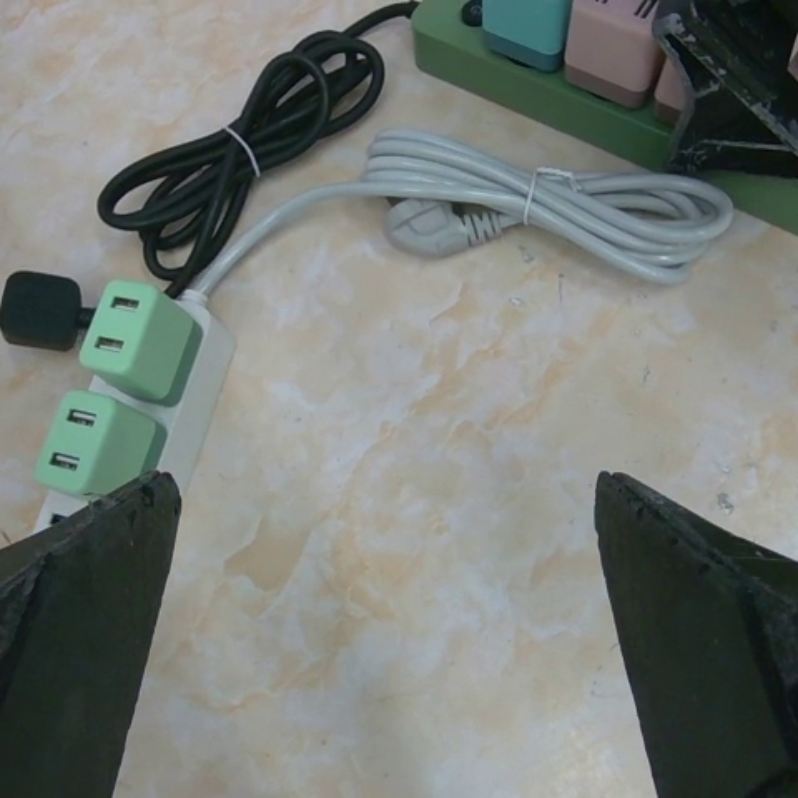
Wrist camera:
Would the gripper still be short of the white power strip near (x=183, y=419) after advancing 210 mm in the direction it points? no
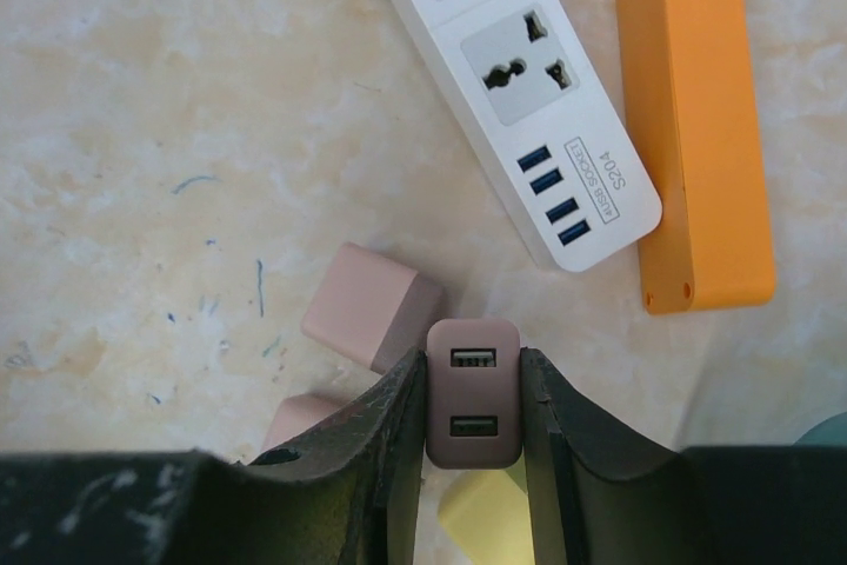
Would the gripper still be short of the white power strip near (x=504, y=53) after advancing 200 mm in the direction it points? no
